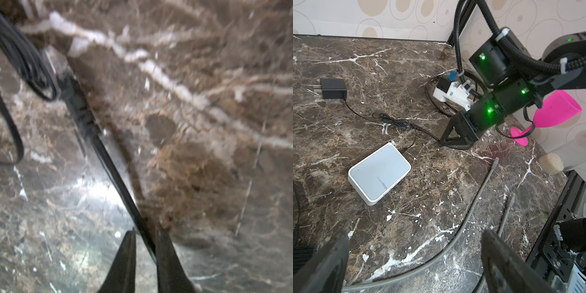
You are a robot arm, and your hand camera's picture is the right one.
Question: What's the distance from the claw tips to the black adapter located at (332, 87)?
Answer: 35.2cm

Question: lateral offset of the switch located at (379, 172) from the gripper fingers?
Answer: left: 6.1cm

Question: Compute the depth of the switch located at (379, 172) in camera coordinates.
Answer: 29.8cm

